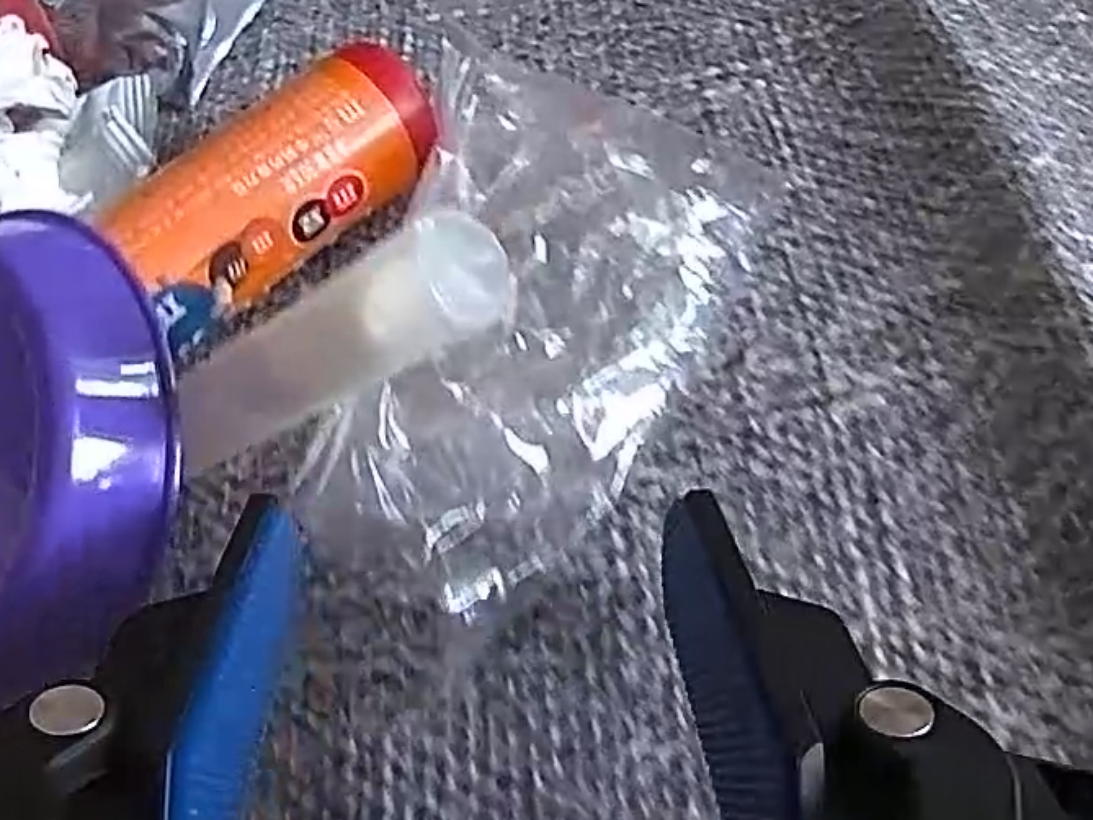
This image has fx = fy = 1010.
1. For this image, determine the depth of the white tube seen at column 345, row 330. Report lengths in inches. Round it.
4 in
